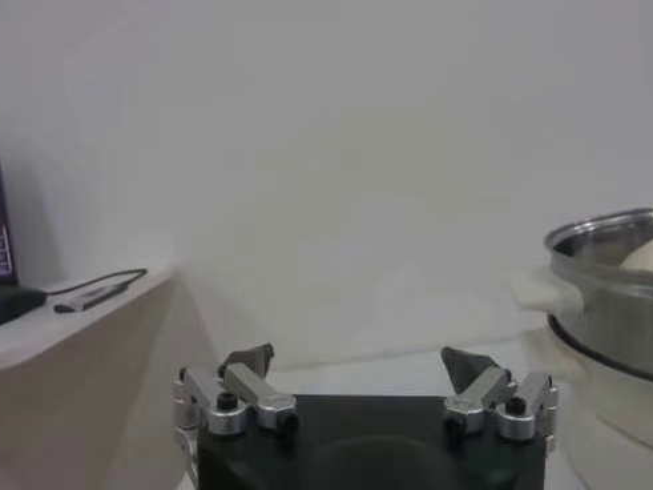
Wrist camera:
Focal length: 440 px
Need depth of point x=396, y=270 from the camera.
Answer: roughly 69.8 cm
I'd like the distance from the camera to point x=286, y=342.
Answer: roughly 73.8 cm
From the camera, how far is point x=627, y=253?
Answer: roughly 43.7 cm
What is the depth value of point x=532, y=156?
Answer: roughly 64.9 cm
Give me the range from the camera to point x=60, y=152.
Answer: roughly 73.7 cm
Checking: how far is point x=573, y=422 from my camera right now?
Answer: roughly 37.9 cm
